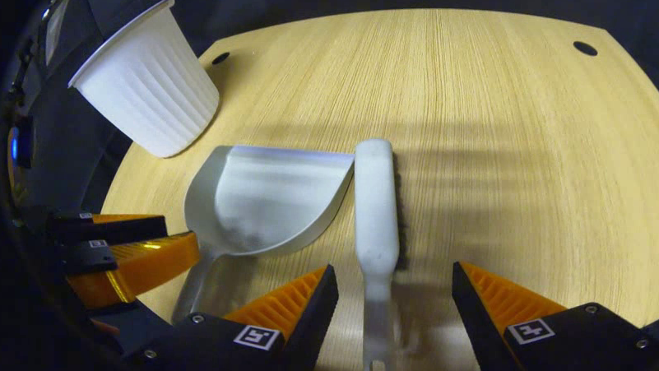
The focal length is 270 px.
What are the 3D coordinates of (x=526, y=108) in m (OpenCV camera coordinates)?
(0.224, -0.097, 0.228)

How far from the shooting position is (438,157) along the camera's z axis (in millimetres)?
243

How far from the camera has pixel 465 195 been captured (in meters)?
0.218

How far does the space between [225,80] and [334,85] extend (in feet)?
0.803

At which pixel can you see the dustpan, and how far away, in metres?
[267, 201], 0.280 metres

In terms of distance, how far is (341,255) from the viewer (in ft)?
0.755

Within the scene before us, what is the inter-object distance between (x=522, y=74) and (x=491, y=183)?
19.5 cm

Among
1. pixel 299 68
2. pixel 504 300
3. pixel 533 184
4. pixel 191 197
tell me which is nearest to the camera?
pixel 504 300

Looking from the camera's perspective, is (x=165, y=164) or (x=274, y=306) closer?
(x=274, y=306)

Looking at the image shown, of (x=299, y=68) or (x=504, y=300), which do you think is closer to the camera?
(x=504, y=300)

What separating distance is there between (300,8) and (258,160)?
0.404 metres

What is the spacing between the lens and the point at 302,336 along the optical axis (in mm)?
87

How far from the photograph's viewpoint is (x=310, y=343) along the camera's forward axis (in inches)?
3.70

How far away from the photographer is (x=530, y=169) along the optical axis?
20.2 cm

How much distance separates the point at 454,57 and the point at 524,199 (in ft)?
0.792

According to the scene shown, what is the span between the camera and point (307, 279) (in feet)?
0.432

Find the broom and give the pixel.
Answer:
(377, 222)

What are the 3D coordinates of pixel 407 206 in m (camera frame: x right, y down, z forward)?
(0.070, 0.023, 0.232)

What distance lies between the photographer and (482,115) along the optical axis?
0.244m
